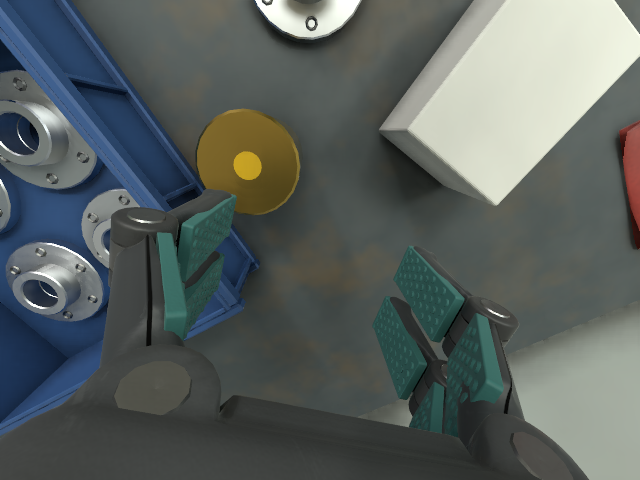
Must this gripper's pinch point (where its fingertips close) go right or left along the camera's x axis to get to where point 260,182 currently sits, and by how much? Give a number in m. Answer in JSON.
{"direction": "left", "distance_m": 0.031}

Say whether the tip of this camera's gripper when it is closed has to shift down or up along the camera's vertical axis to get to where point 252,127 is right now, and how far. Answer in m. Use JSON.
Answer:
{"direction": "up", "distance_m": 0.079}

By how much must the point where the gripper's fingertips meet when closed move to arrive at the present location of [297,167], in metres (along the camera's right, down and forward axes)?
(-0.009, -0.059, 0.032)

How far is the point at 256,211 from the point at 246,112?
0.06m

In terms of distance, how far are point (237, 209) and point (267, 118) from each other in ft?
0.18

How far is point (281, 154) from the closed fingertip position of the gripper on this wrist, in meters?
0.07

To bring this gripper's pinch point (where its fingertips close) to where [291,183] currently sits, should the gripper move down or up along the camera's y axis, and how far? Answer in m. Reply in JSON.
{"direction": "up", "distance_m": 0.051}

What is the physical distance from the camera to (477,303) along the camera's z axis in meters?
0.09

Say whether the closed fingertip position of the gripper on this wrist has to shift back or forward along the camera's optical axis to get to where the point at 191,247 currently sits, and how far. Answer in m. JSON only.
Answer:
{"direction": "back", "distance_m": 0.044}

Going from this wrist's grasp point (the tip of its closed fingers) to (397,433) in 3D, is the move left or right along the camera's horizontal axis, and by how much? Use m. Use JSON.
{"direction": "right", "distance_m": 0.016}

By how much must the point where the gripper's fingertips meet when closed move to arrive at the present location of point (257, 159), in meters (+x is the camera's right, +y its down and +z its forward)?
(-0.032, -0.063, 0.029)

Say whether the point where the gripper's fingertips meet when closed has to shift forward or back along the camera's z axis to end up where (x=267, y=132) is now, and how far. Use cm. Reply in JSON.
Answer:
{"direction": "forward", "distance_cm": 2.4}

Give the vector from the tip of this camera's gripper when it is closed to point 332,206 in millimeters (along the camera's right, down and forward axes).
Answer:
(15, -48, 123)

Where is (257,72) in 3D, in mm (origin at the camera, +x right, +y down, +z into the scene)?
(-48, -128, 210)

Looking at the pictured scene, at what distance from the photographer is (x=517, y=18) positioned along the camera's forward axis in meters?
0.14

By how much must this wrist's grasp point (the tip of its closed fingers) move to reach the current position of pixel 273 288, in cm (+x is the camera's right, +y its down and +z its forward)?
(-4.3, 3.2, 15.2)

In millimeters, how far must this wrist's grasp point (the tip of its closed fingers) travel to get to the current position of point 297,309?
173

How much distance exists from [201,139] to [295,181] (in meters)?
0.06

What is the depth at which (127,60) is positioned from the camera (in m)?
0.20

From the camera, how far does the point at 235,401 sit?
39mm
